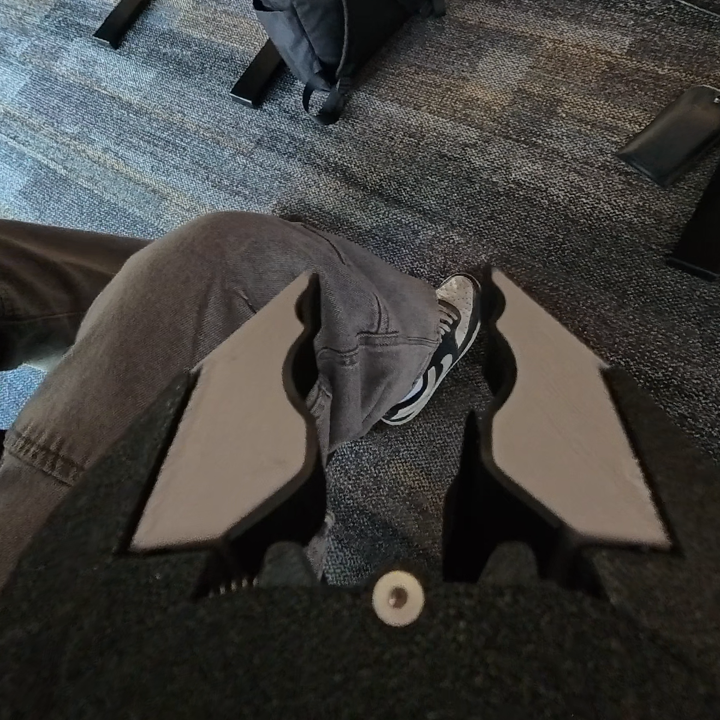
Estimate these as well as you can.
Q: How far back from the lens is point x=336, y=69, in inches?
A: 36.0 inches
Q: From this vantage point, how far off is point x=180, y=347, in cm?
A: 25.4 centimeters
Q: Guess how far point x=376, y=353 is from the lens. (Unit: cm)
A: 36.0 centimeters
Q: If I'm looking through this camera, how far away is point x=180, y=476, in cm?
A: 7.5 centimeters
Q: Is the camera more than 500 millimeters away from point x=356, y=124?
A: yes
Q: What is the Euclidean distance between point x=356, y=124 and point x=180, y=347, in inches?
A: 34.7 inches
